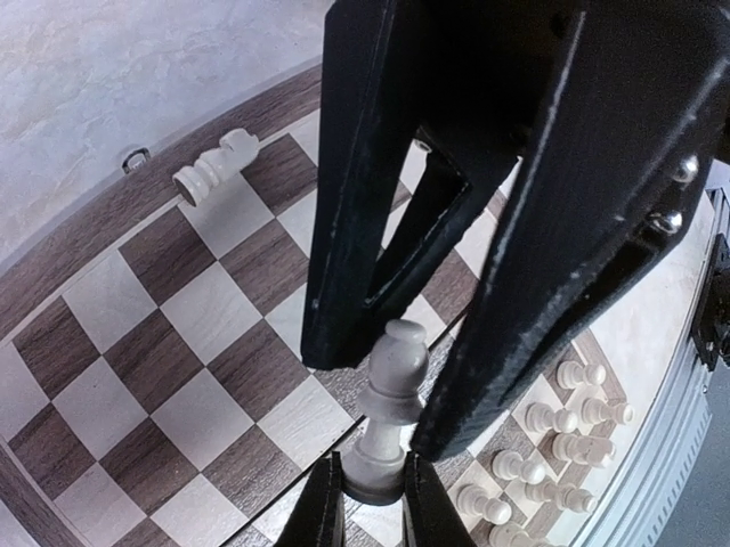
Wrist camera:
| depth to the spot at pixel [404, 339] | 0.08 metres |
| distance from camera to the spot at pixel [595, 163] | 0.04 metres |
| the spot at pixel [499, 212] distance to camera | 0.21 metres |
| the spot at pixel [410, 253] vs the spot at pixel [153, 245] nearer | The spot at pixel [410, 253] |
| the spot at pixel [437, 140] vs the spot at pixel [98, 241] closest | The spot at pixel [437, 140] |
| the spot at pixel [98, 241] ↔ the spot at pixel [499, 212] distance | 0.20 metres |
| true distance the spot at pixel [437, 140] to the spot at pixel [595, 163] | 0.05 metres |
| the spot at pixel [153, 245] distance from the spot at pixel [404, 339] | 0.12 metres |
